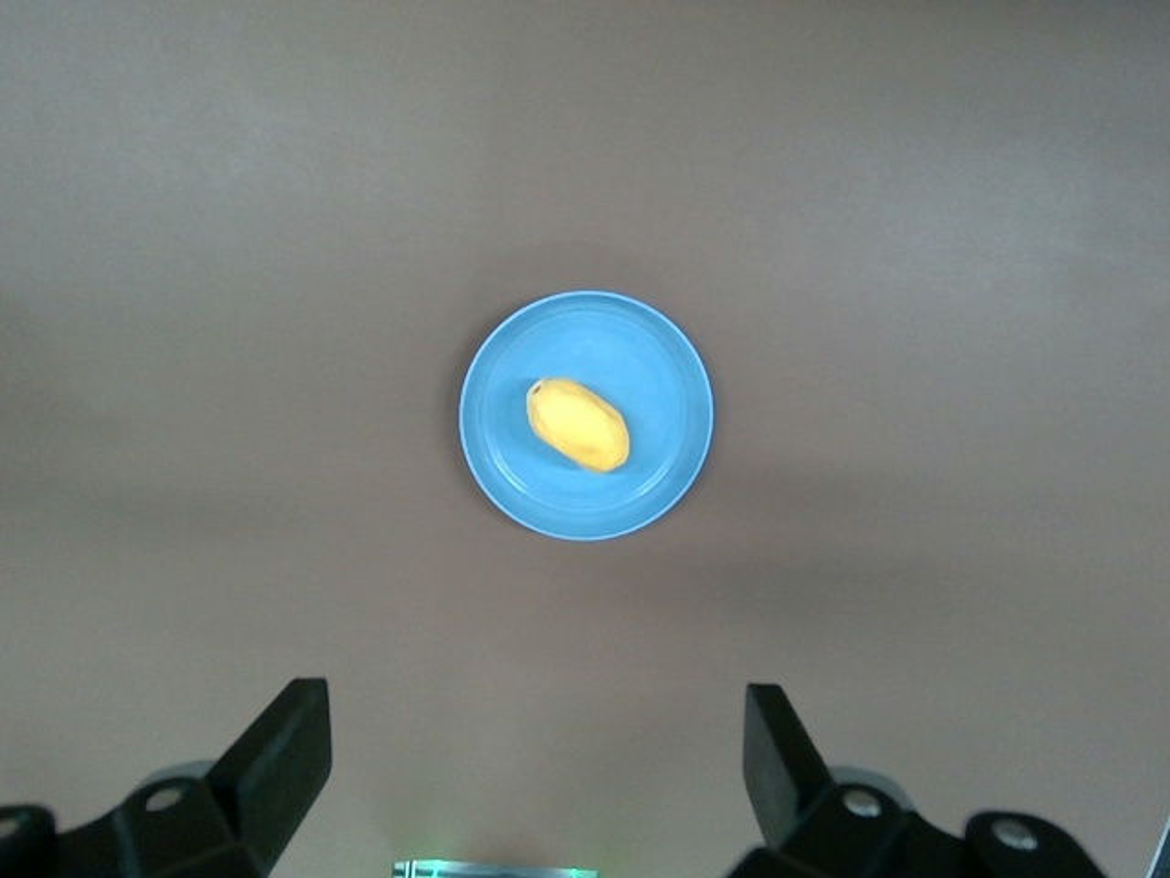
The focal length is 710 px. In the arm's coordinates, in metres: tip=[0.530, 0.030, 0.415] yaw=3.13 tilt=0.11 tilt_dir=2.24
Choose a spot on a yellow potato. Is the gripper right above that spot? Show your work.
Yellow potato: at (571, 416)
Where the gripper would land: (536, 424)
Error right in the picture: about 0.025 m
Error up in the picture: about 0.007 m
Picture right, in the arm's axes = (cos(yaw), sin(yaw)) = (cos(3.13), sin(3.13)) = (-1.000, 0.012)
Picture up, in the arm's axes = (-sin(yaw), cos(yaw)) = (-0.012, -1.000)
Move = error right * picture right + error up * picture up = 0.025 * (-1.000, 0.012) + 0.007 * (-0.012, -1.000) = (-0.025, -0.007) m
New position = tip + move = (0.530, 0.030) + (-0.025, -0.007) = (0.505, 0.023) m
Distance to move = sqrt((-0.025)^2 + (-0.007)^2) = 0.026 m
Lined up (within 0.02 m)? 0.026 >= 0.02, so no
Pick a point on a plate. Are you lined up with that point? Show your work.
Plate: at (604, 339)
Where the gripper would land: (536, 424)
Error right in the picture: about 0.054 m
Error up in the picture: about 0.059 m
Picture right, in the arm's axes = (cos(yaw), sin(yaw)) = (cos(3.13), sin(3.13)) = (-1.000, 0.012)
Picture up, in the arm's axes = (-sin(yaw), cos(yaw)) = (-0.012, -1.000)
Move = error right * picture right + error up * picture up = 0.054 * (-1.000, 0.012) + 0.059 * (-0.012, -1.000) = (-0.055, -0.058) m
New position = tip + move = (0.530, 0.030) + (-0.055, -0.058) = (0.475, -0.028) m
Distance to move = sqrt((-0.055)^2 + (-0.058)^2) = 0.080 m
Lined up (within 0.02 m)? 0.080 >= 0.02, so no
